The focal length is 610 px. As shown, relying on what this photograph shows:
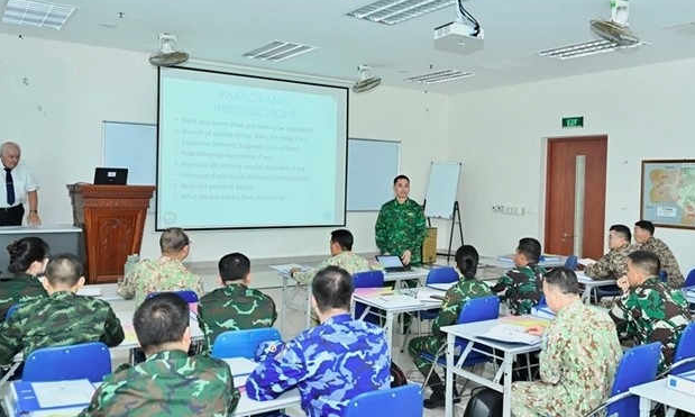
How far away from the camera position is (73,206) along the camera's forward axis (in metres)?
7.54

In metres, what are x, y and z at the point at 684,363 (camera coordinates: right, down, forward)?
(1.86, 0.86, 3.25)

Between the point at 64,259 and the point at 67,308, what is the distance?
29cm

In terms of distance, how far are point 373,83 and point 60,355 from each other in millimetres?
6166

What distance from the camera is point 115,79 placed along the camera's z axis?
823 centimetres

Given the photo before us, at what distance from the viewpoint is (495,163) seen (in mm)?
10091

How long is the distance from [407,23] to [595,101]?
3633 mm

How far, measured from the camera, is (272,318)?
11.7 ft

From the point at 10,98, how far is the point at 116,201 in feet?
6.52

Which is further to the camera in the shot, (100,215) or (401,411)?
(100,215)

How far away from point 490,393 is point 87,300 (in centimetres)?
216

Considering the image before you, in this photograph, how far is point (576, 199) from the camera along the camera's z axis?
354 inches

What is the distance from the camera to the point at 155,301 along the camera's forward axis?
212cm

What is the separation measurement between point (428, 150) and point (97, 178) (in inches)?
232

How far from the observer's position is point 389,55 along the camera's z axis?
7973 mm

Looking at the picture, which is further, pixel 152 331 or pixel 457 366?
pixel 457 366

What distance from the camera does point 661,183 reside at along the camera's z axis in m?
7.62

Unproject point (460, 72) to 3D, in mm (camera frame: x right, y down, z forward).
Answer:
(1675, -2001, 8922)

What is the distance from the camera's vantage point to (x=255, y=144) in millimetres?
8865

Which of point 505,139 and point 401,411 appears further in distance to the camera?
point 505,139

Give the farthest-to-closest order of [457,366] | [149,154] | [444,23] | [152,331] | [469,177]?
1. [469,177]
2. [149,154]
3. [444,23]
4. [457,366]
5. [152,331]

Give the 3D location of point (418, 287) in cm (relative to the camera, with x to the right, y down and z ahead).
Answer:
(64, 71, 544)

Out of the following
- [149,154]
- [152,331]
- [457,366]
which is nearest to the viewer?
[152,331]
